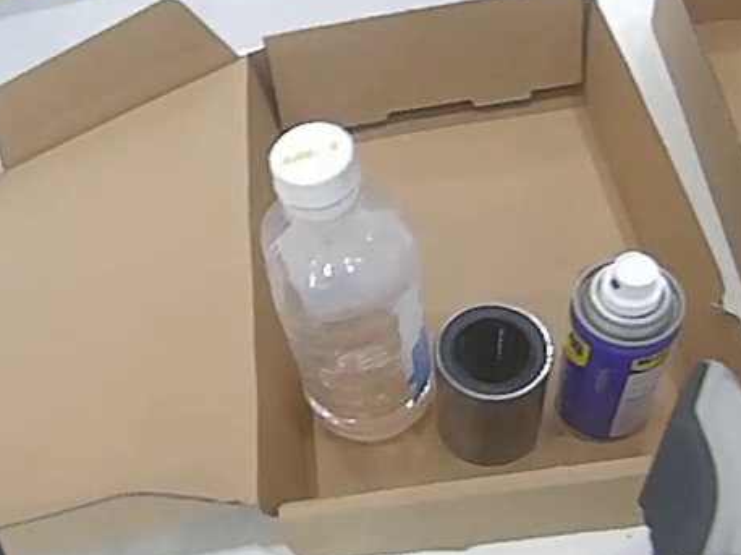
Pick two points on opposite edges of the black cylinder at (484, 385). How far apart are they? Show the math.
True size ≈ 4.6 cm
Endpoints: (438, 384), (548, 387)
Apparent size = √((548 - 438)² + (387 - 384)²) = 110 px
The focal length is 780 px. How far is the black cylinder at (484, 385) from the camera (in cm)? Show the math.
Distance = focal length · true size / apparent size = 780 · 4.6 / 110 = 32.6 cm
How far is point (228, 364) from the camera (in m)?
0.37
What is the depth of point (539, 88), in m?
0.52
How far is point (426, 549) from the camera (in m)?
0.37
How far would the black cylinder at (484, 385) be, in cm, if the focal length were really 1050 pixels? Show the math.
Distance = focal length · true size / apparent size = 1050 · 4.6 / 110 = 43.9 cm
